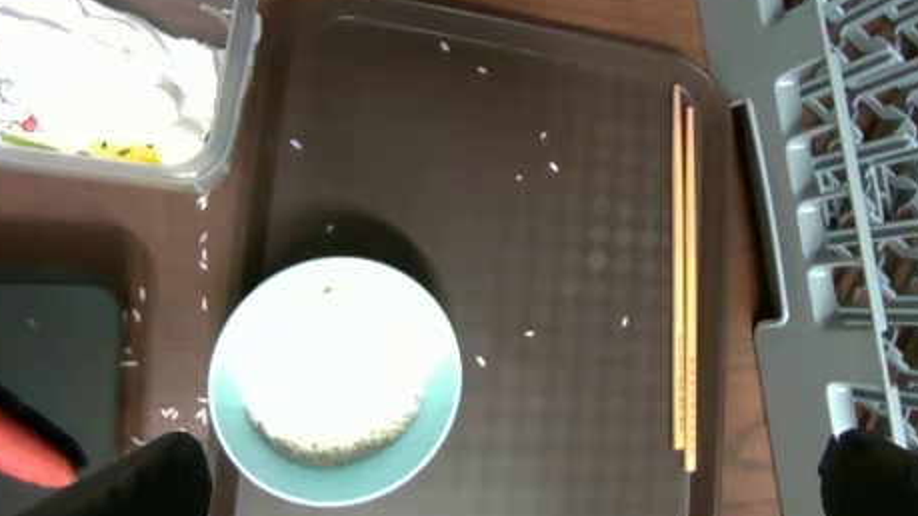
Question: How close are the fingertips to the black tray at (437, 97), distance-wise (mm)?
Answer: 325

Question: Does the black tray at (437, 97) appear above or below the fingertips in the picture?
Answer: above

